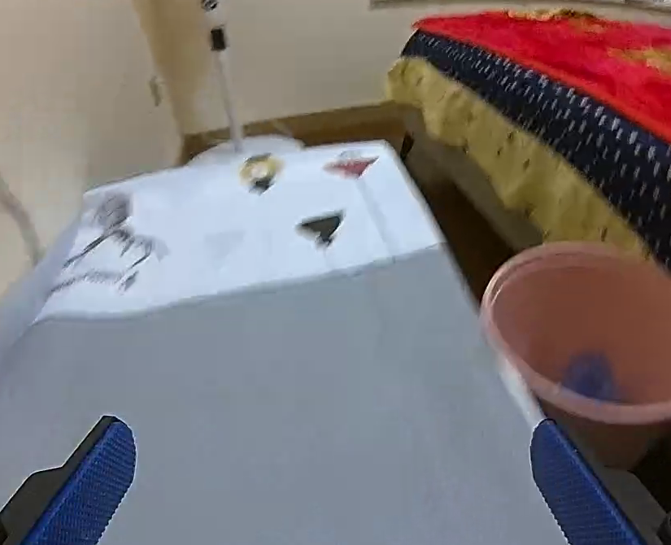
What's the camera's distance to the white box at column 245, row 219, in cm? Just the number.
63.9
Camera distance of pixel column 420, row 312, in cm? Just the number.
45.5
Estimate depth: pixel column 91, row 357. Report lengths in cm. Just the number.
45.0
camera to pixel column 438, row 187 distance pls
Report lengths in cm. Just the number.
142.5
Give the depth of pixel column 132, row 87 relative to the camera. Report lengths in cm. Just the number.
110.7
From where this photo was taken, how far away is pixel column 667, row 59, in cm? Just the number.
77.0
Pixel column 424, row 12 or pixel column 134, row 59, farther from camera?
pixel column 424, row 12
